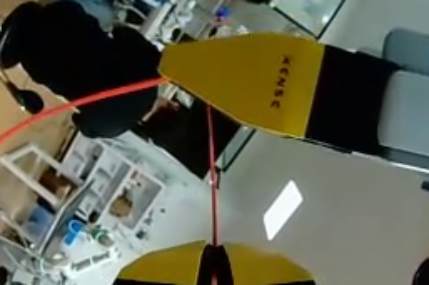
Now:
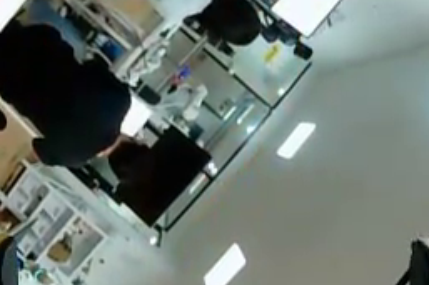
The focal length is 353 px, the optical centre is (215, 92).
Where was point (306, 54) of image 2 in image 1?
out of view
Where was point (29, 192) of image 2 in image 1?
[84, 154]
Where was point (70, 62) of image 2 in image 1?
[98, 35]
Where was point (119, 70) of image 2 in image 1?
[149, 30]
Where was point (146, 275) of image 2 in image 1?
[208, 218]
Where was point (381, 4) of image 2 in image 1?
out of view
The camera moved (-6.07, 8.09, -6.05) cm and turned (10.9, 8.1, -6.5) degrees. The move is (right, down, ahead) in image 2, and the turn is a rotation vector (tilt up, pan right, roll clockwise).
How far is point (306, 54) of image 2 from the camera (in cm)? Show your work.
Same point in image 1: out of view, so can't triangulate
Estimated depth: about 357.5 cm
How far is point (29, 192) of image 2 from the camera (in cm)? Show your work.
Same point in image 1: (84, 154)
Lens distortion: too large to triangulate
Estimated depth: about 404.5 cm
